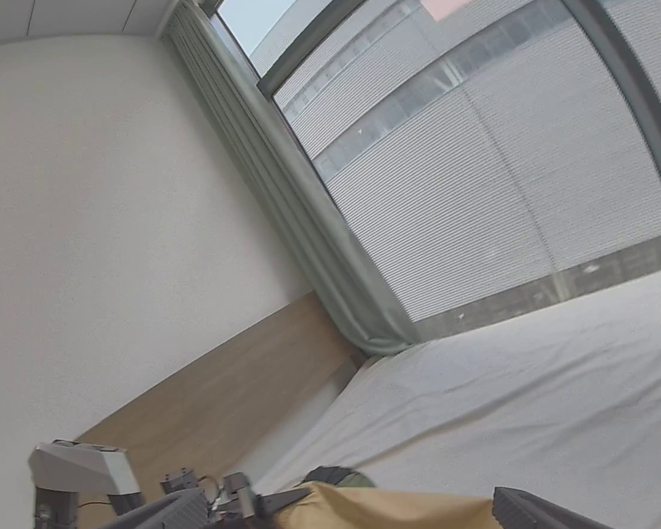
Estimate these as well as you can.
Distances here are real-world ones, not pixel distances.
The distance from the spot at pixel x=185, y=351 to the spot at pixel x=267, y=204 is 0.868 meters.
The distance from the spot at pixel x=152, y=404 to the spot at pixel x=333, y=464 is 0.638 meters.
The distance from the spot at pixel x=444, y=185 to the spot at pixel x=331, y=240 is 0.579 meters.
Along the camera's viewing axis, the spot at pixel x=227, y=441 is 0.968 meters out.
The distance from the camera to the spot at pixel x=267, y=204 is 1.633 meters.
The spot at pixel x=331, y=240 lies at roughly 1.513 meters from the camera.
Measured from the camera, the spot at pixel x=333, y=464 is 0.787 meters away.
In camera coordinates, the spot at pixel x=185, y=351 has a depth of 1.081 meters.
